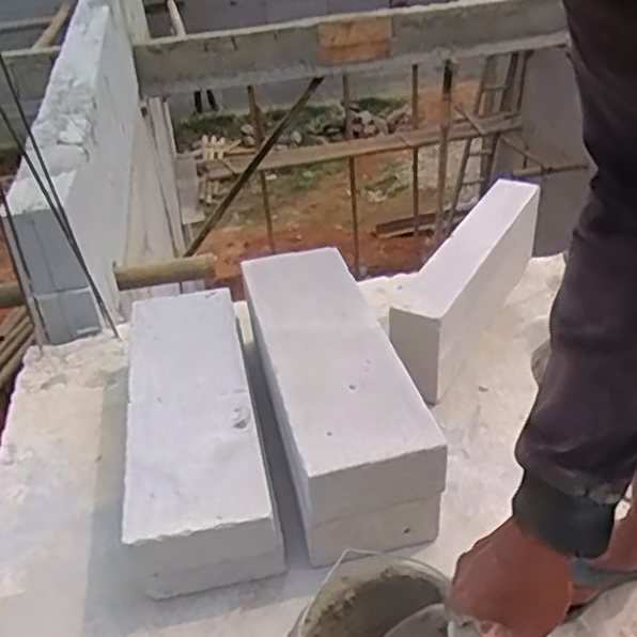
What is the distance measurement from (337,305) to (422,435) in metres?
0.316

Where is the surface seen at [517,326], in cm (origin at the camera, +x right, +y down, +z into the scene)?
(42.1, 1.7, 141.9)

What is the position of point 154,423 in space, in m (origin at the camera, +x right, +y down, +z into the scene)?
(-0.252, 0.162, 1.033)

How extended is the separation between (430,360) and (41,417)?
2.476 ft

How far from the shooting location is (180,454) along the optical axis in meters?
0.978

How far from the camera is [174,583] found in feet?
3.057

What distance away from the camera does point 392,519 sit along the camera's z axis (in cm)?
95.7

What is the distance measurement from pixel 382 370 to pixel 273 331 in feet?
0.648

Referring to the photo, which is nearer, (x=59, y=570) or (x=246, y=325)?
(x=59, y=570)

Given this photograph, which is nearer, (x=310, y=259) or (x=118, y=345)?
(x=310, y=259)

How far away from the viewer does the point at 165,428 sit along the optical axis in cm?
101.9

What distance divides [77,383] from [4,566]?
443mm

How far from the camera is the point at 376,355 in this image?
42.04 inches

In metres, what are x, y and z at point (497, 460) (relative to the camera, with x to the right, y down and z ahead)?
(0.300, 0.238, 1.128)

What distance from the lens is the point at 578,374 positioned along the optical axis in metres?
0.418

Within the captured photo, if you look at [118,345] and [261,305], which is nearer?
[261,305]

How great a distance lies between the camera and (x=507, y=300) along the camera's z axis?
1509 millimetres

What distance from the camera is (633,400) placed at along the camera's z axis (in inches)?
16.13

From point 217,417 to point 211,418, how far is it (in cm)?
1.0

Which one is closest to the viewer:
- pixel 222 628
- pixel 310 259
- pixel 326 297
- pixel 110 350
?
pixel 222 628

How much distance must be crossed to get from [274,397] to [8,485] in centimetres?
48.1

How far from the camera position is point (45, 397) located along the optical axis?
1.346 metres

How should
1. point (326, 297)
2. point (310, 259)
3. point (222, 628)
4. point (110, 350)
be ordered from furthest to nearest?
point (110, 350) → point (310, 259) → point (326, 297) → point (222, 628)
